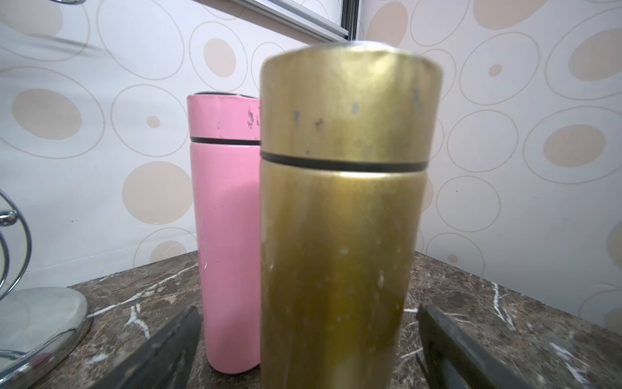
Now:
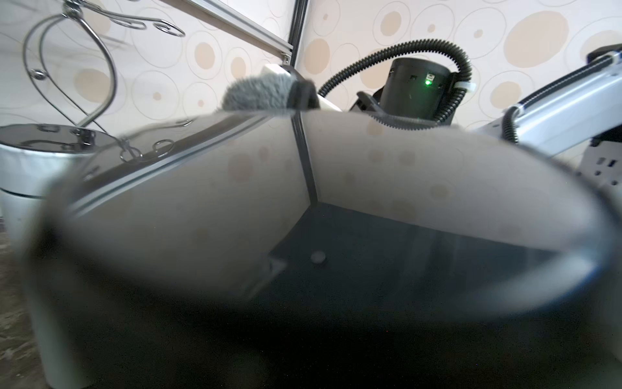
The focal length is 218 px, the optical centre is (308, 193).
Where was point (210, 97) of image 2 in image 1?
hidden
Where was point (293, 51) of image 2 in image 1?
[348, 37]
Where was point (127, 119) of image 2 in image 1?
[109, 158]
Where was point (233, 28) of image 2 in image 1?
[258, 14]
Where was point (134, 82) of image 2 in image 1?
[114, 104]
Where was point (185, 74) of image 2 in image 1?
[194, 86]
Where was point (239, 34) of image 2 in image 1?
[268, 23]
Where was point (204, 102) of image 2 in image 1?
hidden
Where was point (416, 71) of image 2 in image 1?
moved
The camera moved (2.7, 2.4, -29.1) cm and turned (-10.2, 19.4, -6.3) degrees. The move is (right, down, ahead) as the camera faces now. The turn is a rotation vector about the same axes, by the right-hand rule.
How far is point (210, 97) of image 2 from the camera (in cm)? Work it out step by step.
Same point in image 1: hidden, so can't triangulate
Depth ≈ 62.0 cm
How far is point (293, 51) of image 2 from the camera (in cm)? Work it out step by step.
Same point in image 1: (348, 37)
Lens distortion: small, but non-square pixels can throw off triangulation
Depth ≈ 77.3 cm
